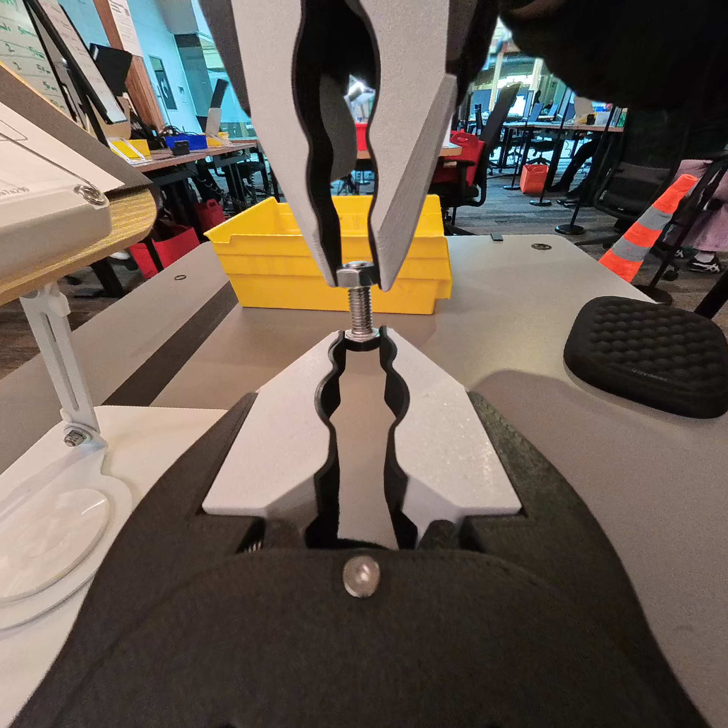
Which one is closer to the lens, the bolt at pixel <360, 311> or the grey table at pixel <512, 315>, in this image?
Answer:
bolt
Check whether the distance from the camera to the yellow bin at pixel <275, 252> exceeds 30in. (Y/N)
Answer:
N
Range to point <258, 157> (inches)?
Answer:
160.6
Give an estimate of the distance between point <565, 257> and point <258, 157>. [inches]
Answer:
186.1
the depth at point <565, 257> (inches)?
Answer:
21.0
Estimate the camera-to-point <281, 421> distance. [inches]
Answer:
3.3
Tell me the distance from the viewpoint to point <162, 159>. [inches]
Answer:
82.4
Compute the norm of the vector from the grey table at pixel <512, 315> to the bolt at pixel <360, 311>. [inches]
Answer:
12.8
